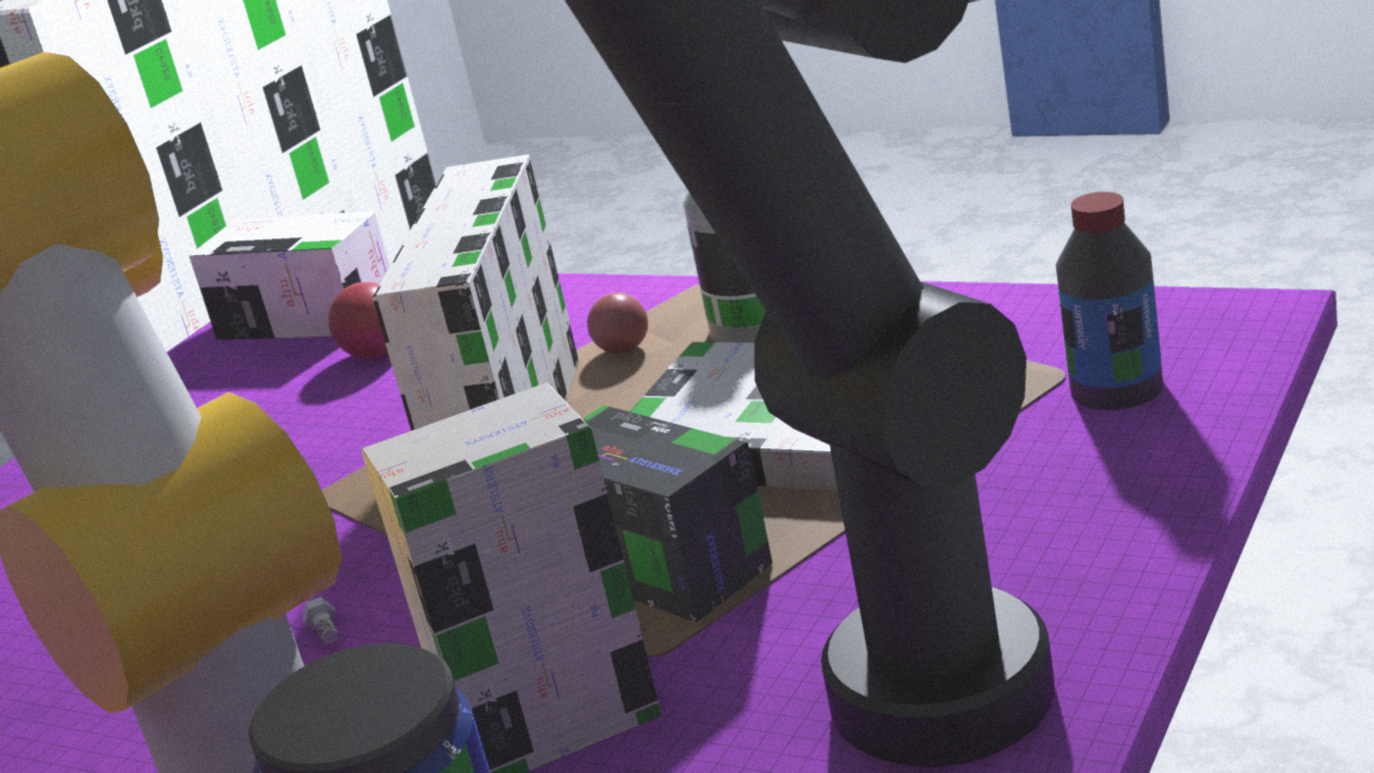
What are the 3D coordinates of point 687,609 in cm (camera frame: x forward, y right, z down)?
(100.7, 0.0, 11.8)

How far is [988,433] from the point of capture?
81.5 centimetres

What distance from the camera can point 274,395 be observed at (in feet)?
4.557

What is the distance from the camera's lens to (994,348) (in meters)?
0.804

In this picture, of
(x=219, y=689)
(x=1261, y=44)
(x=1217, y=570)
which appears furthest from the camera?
(x=1261, y=44)

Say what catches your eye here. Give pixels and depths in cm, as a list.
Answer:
- bolt [321, 619]: 106.5 cm

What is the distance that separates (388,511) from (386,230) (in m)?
1.914

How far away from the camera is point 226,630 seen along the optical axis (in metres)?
0.810

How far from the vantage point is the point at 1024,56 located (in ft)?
11.836

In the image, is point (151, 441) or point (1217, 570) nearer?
point (151, 441)

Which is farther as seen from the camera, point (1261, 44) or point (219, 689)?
point (1261, 44)

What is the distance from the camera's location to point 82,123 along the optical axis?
79.5 centimetres

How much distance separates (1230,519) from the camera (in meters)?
1.001

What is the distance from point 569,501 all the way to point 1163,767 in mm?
1264

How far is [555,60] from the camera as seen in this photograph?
4160 millimetres

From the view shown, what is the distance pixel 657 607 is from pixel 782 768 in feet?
0.535

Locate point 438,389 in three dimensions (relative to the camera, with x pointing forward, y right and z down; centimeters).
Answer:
(111.5, -14.5, 0.2)

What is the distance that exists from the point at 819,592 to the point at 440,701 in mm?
335
